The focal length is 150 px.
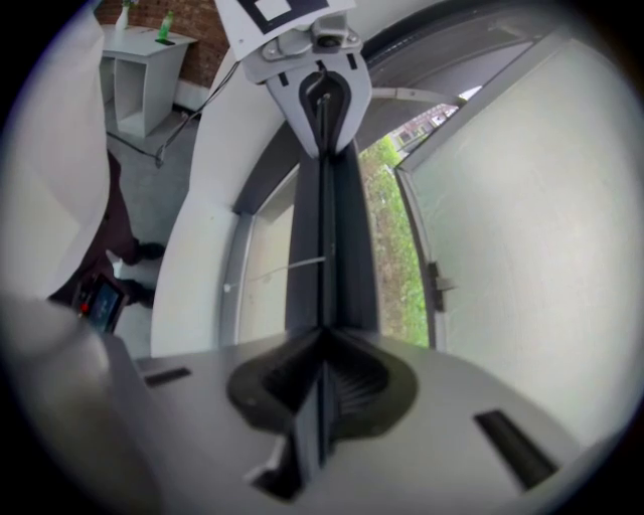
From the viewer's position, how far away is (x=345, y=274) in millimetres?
128

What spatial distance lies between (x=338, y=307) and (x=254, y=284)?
66.9 cm

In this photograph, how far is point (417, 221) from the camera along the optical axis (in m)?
0.372

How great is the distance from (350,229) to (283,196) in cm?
59.4

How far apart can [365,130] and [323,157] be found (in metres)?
0.361

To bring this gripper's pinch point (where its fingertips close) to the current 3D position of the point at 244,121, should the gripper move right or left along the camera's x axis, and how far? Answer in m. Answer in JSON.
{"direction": "left", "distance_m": 0.251}

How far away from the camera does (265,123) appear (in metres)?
0.371

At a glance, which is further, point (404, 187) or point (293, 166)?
point (293, 166)

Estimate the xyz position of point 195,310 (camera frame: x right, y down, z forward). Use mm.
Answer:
(-582, 254, 531)

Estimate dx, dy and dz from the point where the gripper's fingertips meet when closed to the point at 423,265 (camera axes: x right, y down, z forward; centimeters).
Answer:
(24.7, -2.5, 22.9)

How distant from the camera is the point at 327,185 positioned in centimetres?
15.4

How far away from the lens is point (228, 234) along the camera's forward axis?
735 millimetres

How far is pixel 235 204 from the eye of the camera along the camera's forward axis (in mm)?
729

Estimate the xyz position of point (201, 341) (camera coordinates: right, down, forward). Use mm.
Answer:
(-551, 392, 505)

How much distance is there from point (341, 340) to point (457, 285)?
33.1 cm

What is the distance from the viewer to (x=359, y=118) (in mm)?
124

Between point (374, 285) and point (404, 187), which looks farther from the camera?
point (404, 187)

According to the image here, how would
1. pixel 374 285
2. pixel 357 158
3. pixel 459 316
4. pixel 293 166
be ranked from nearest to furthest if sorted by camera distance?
1. pixel 374 285
2. pixel 357 158
3. pixel 459 316
4. pixel 293 166

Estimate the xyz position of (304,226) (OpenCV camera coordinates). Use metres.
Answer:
(-0.022, -0.028, 0.156)

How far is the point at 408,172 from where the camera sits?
43.9cm

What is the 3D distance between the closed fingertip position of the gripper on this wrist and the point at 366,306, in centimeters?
4.1

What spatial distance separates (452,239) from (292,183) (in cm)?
56.6

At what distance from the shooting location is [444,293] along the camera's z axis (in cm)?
28.2

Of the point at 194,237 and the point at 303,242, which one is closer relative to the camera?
the point at 303,242

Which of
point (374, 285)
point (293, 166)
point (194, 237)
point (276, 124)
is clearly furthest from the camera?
point (194, 237)

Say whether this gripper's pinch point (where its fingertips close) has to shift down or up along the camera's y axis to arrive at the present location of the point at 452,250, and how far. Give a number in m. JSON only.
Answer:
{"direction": "up", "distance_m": 0.059}

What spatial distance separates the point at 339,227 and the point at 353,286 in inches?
2.20
